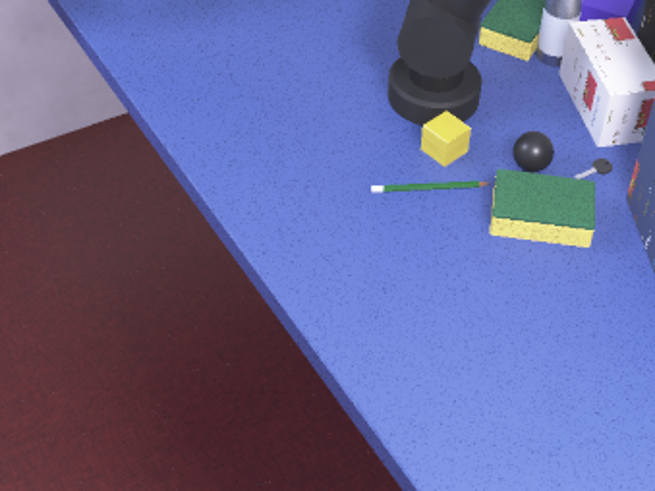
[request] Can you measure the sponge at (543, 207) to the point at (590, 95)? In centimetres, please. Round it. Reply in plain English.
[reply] The sponge at (543, 207) and the point at (590, 95) are 18 centimeters apart.
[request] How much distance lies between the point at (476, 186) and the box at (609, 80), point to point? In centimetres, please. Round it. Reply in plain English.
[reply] As the crow flies, the point at (476, 186) to the box at (609, 80) is 18 centimeters.
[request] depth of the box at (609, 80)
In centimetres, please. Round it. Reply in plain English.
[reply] By my estimate, the box at (609, 80) is 111 centimeters from the camera.
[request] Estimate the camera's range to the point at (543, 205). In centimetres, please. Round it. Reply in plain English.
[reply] The camera sees the point at (543, 205) at a depth of 105 centimeters.
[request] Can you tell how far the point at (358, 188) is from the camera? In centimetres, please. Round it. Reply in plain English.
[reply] Relative to the camera, the point at (358, 188) sits at a depth of 110 centimeters.
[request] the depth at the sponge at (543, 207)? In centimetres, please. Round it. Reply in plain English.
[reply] The distance between the lens and the sponge at (543, 207) is 104 centimeters.
